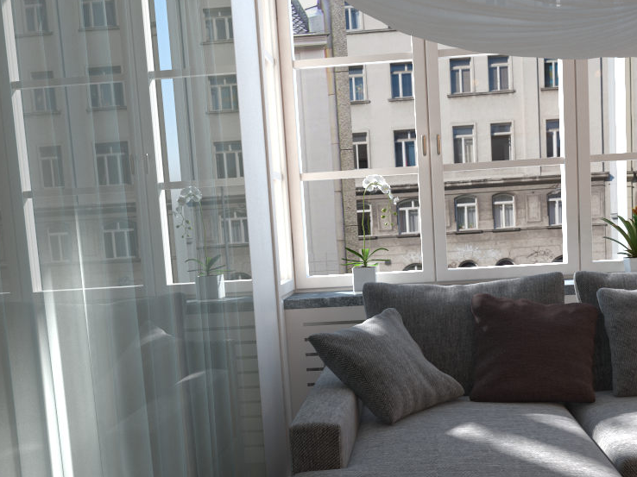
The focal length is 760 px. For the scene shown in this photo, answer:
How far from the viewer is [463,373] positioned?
9.55 feet

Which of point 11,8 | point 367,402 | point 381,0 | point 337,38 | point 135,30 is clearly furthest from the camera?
point 337,38

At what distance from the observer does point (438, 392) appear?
8.96 feet

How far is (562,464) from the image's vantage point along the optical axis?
201 centimetres

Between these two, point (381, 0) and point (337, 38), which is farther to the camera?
point (337, 38)

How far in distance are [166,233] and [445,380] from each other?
52.7 inches

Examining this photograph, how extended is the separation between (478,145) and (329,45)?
13923 millimetres

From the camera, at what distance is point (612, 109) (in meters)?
53.3

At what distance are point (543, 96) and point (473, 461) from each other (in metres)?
56.9

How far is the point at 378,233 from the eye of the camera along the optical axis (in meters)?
61.0

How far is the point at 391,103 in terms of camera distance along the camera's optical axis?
60409 mm

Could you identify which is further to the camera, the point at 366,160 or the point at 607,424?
the point at 366,160

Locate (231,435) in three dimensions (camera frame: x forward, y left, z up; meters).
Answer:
(2.36, 0.27, -0.61)

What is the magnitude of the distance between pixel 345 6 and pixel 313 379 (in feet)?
198

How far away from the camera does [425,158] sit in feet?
12.0

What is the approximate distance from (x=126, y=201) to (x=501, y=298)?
1.76 m

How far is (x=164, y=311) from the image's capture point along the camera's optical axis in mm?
1828

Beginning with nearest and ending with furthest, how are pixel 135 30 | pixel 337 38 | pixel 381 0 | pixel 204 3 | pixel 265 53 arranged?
pixel 381 0 → pixel 135 30 → pixel 204 3 → pixel 265 53 → pixel 337 38

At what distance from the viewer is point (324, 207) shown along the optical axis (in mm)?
61449

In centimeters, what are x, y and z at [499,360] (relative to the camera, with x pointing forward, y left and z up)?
(280, -68, -46)

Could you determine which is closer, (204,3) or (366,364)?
(204,3)

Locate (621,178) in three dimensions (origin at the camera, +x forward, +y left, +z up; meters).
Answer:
(26.37, -10.56, 2.11)

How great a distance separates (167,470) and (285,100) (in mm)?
2323
